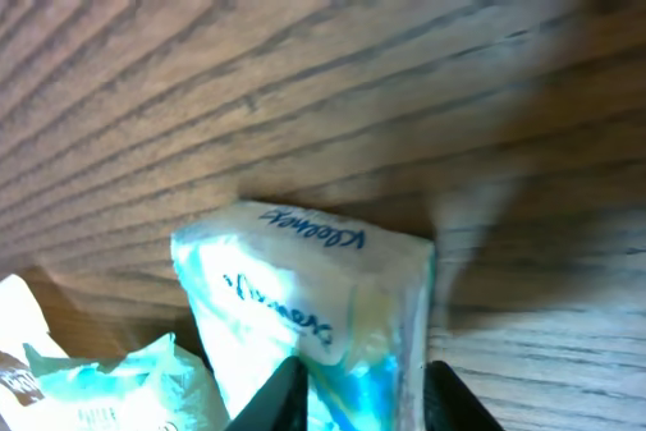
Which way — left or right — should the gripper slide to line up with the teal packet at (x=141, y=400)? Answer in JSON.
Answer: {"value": "left"}
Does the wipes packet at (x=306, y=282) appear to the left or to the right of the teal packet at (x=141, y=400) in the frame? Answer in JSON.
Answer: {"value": "right"}
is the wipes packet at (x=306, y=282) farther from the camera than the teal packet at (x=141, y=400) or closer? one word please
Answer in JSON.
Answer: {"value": "closer"}
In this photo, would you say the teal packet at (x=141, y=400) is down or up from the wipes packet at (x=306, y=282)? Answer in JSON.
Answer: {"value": "down"}
